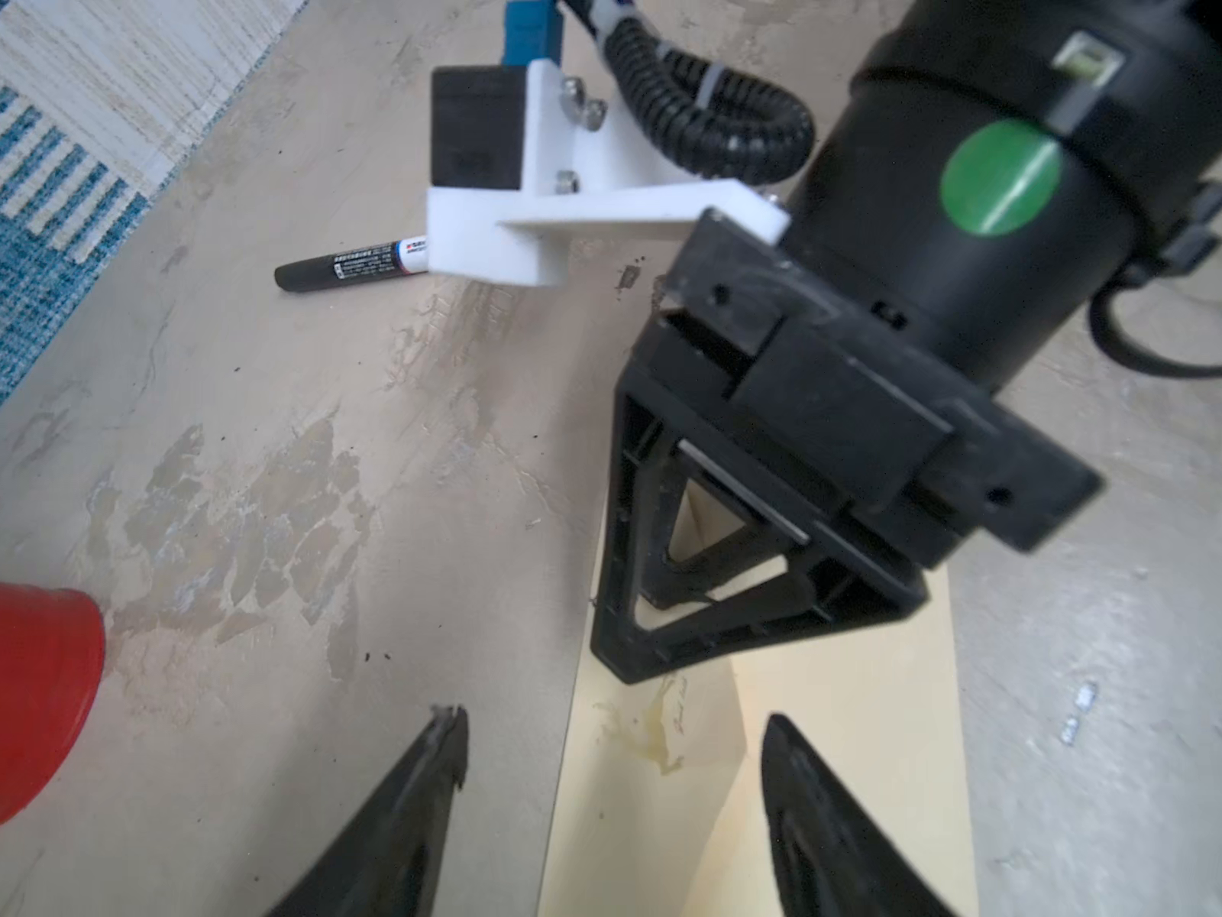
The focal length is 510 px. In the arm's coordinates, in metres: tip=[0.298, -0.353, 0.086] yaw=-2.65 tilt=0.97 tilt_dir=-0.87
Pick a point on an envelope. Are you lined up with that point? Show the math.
Envelope: pixel (855, 754)
Where the gripper would land if it went straight down: (677, 729)
Error right in the picture ≈ 0.048 m
Error up in the picture ≈ -0.005 m
Picture right, in the arm's axes = (cos(yaw), sin(yaw)) = (cos(-2.65), sin(-2.65)) = (-0.882, -0.472)
Picture up, in the arm's axes = (-sin(yaw), cos(yaw)) = (0.472, -0.882)
Move = error right · picture right + error up · picture up = 0.048 · (-0.882, -0.472) + (-0.005) · (0.472, -0.882) = (-0.045, -0.018) m
Goal = tip + move = (0.298, -0.353) + (-0.045, -0.018) = (0.253, -0.371) m
Length of the move = √((-0.045)² + (-0.018)²) = 0.048 m
Lined up (within 0.02 m)? 0.048 ≥ 0.02, so no
